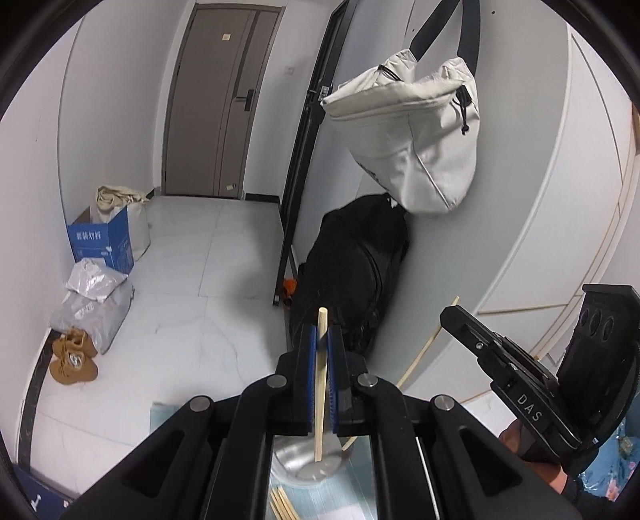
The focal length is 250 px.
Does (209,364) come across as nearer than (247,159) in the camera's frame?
Yes

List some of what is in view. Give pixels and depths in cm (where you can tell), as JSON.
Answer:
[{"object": "white bag", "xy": [420, 136], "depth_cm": 26.2}, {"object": "round metal container", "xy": [298, 460], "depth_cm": 24.5}, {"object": "thin wooden chopstick", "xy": [319, 396]}, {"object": "brown door", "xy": [216, 100], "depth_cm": 161.3}, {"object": "blue cardboard box", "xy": [102, 242]}, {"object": "black bag", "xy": [352, 276], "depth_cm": 44.0}]

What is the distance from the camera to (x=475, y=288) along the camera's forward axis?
31.7cm

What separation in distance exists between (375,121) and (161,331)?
1070 millimetres

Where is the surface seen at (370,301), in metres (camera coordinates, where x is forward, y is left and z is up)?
(0.441, -0.093, -0.050)

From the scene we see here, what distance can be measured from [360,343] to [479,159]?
42.6 cm

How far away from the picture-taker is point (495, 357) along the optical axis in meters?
0.112

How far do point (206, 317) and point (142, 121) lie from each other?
5.329ft

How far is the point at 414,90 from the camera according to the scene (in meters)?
0.197

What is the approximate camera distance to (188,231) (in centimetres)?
157.2

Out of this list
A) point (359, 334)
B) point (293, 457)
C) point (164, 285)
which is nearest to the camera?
point (293, 457)

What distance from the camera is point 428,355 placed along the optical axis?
40.0cm

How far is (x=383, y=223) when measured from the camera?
451 mm

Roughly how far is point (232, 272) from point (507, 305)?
1.289 meters

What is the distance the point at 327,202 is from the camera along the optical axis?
0.992 m

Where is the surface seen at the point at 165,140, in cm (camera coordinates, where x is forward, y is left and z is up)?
(167.0, 138.8, 120.7)

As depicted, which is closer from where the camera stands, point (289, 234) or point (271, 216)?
point (289, 234)

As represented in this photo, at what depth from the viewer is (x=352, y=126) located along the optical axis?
0.891 feet
